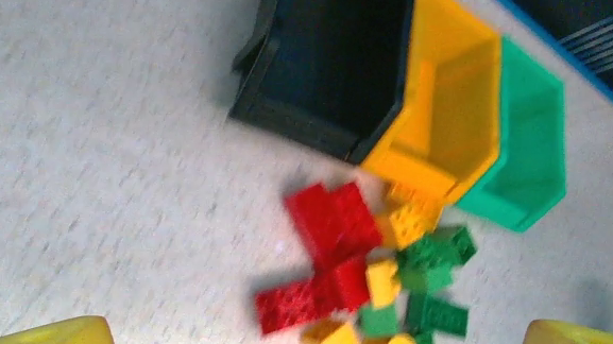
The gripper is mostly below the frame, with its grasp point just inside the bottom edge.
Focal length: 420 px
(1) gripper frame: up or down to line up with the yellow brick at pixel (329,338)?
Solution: down
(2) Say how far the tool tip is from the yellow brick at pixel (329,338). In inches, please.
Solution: 9.3
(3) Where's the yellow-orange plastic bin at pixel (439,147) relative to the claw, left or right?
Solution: right
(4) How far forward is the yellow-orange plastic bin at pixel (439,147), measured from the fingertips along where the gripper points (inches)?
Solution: 13.5
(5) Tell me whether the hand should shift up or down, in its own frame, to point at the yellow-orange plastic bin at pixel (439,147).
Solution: down
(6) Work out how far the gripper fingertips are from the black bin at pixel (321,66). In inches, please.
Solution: 13.0
